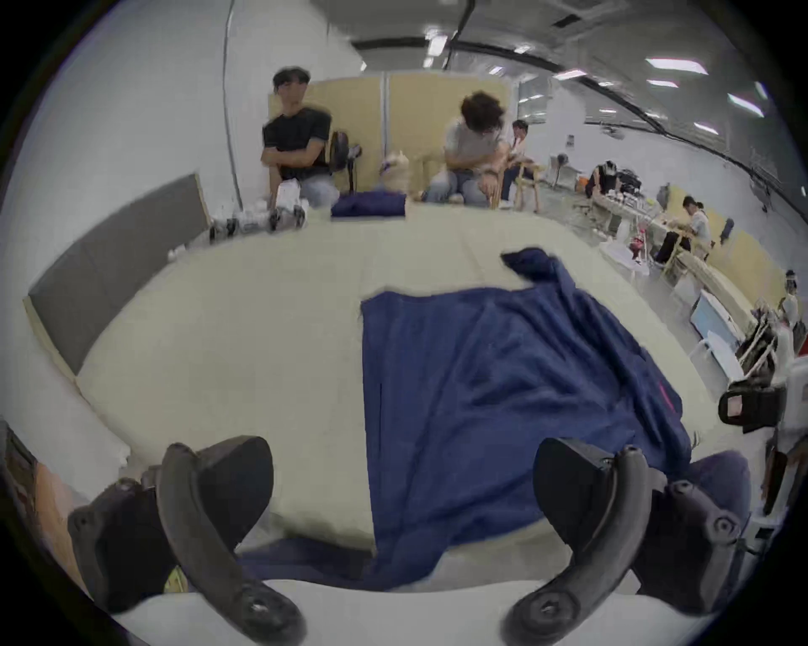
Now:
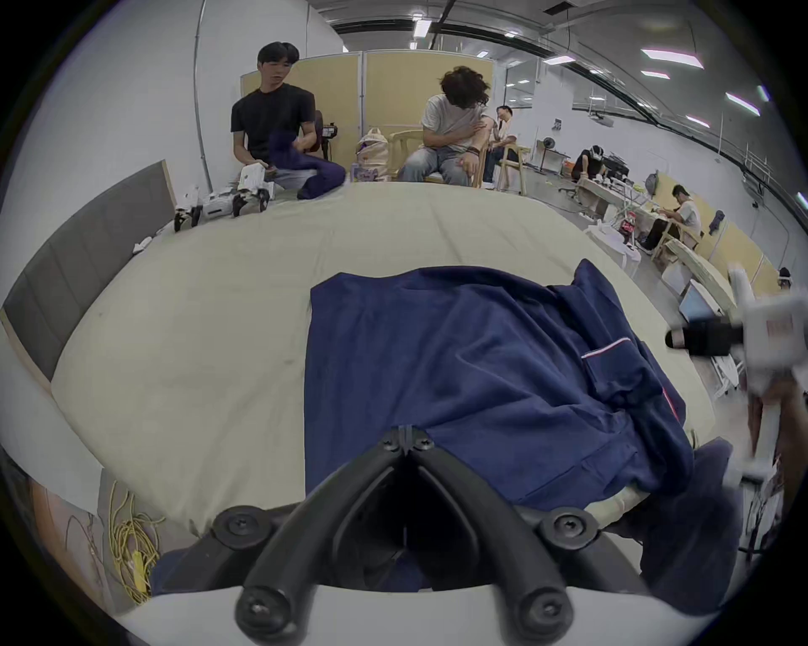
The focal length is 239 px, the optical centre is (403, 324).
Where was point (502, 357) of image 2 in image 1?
[522, 356]
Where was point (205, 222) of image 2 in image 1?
[242, 235]
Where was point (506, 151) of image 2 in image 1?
[521, 169]
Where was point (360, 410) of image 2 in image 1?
[411, 395]
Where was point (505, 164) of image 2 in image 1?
[521, 182]
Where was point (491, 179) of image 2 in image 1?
[507, 198]
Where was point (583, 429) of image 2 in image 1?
[588, 414]
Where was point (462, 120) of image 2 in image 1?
[480, 144]
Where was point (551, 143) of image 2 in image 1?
[565, 158]
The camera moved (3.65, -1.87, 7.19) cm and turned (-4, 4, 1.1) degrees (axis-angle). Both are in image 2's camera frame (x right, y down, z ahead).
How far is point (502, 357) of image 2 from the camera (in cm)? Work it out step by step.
Same point in image 1: (522, 356)
Lens distortion: too large to triangulate
Depth by eye ≈ 27.8 cm
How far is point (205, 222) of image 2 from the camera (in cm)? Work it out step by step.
Same point in image 1: (242, 235)
Lens distortion: too large to triangulate
Depth by eye ≈ 71.9 cm
